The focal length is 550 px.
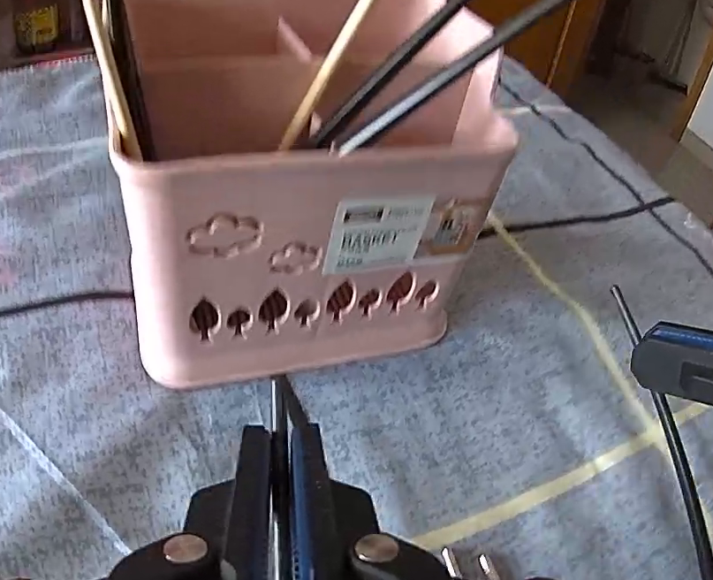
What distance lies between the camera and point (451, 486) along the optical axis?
0.208 metres

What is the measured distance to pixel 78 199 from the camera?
28.2 cm

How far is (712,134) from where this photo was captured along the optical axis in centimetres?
233.7

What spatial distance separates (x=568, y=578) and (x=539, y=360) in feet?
0.363

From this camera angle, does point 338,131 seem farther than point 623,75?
No

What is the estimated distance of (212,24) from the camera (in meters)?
0.201

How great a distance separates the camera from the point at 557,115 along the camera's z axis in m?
0.489

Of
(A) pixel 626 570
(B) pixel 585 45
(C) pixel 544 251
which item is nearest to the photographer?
(A) pixel 626 570

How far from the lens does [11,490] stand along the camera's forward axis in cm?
16.4

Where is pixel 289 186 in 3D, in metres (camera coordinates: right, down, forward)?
(-0.021, -0.032, 0.167)

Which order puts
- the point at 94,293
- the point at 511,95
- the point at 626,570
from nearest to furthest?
the point at 626,570 → the point at 94,293 → the point at 511,95

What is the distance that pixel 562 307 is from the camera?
292mm

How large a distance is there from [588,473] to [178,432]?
0.180 m

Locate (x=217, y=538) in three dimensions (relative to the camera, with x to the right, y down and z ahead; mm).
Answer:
(-22, 40, 80)

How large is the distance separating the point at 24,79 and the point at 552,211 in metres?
0.439

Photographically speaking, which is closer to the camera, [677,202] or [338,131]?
[338,131]

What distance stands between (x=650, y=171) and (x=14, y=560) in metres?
2.533

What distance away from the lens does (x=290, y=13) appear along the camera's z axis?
212 mm

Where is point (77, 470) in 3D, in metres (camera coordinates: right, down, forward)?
(-0.103, 0.068, 0.177)

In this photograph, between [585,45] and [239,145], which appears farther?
[585,45]

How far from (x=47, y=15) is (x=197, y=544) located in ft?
4.727

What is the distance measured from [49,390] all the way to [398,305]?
156 mm

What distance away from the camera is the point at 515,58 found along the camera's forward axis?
1.604 m
